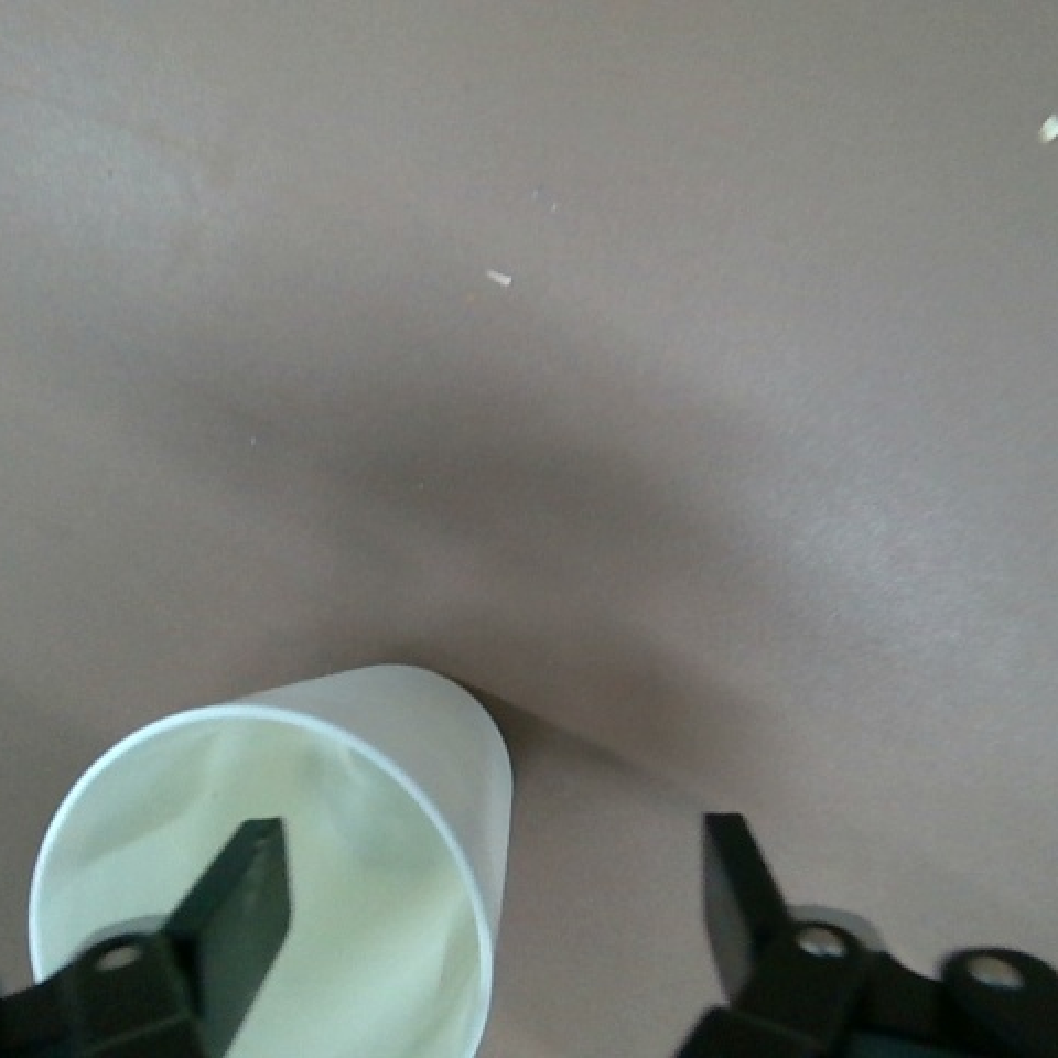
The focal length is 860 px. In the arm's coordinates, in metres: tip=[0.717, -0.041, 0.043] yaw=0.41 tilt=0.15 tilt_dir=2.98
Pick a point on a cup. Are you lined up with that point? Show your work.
Cup: at (391, 761)
Going straight down, the gripper lands at: (493, 842)
Error right in the image ≈ -0.008 m
Error up in the image ≈ 0.027 m
Image right, in the arm's axes = (cos(yaw), sin(yaw)) = (cos(0.41), sin(0.41)) = (0.917, 0.399)
Image up, in the arm's axes = (-sin(yaw), cos(yaw)) = (-0.399, 0.917)
Move = error right × image right + error up × image up = -0.008 × (0.917, 0.399) + 0.027 × (-0.399, 0.917) = (-0.018, 0.022) m
New position = tip + move = (0.717, -0.041) + (-0.018, 0.022) = (0.699, -0.019) m
Distance to move = √((-0.018)² + 0.022²) = 0.028 m
Lined up (within 0.02 m)? 0.028 ≥ 0.02, so no
